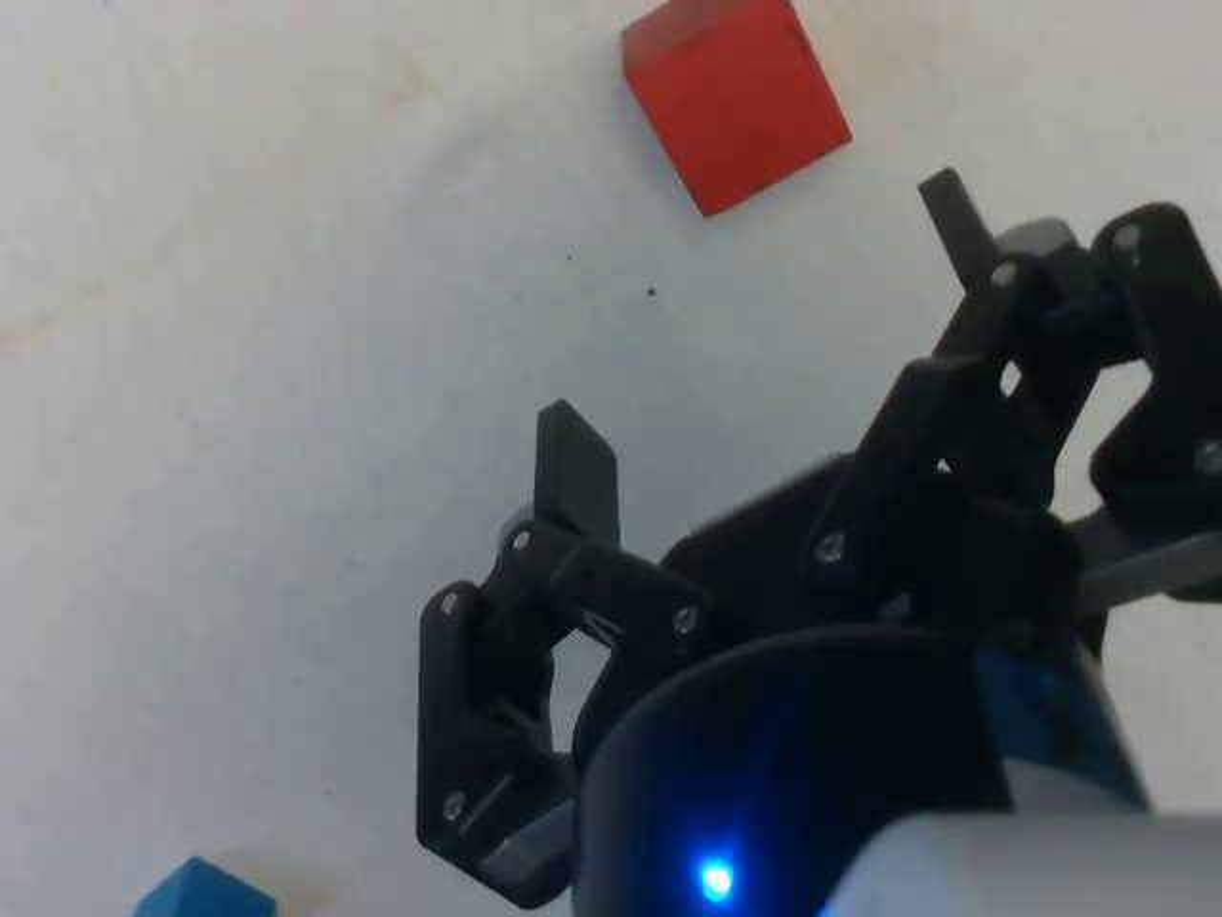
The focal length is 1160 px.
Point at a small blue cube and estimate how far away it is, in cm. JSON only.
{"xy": [184, 887], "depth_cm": 56.0}
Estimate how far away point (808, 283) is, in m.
0.412
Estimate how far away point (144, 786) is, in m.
0.548
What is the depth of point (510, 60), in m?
0.370
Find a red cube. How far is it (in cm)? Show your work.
Pixel: (728, 81)
Edges: (656, 129), (808, 45)
Size in pixels = √((808 − 656)² + (129 − 45)²) = 174 px
Actual size ≈ 4.7 cm
Distance from the camera = focal length × actual size / size in pixels = 1160 × 4.7 / 174 = 31.3 cm
